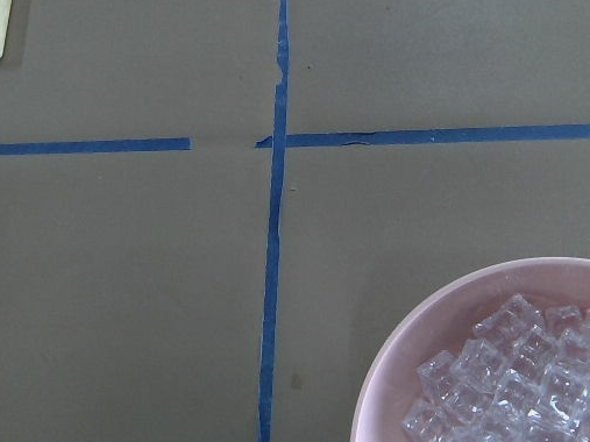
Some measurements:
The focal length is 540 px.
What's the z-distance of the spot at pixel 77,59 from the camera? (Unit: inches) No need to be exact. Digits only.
18

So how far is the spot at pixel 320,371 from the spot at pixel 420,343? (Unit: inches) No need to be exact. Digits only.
4

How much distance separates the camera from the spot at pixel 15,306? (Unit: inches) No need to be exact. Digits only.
17

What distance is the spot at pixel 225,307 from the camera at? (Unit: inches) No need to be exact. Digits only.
16

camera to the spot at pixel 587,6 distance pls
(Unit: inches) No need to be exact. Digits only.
14

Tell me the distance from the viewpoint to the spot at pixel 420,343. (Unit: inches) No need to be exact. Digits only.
12

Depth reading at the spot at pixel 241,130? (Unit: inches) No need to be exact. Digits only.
16

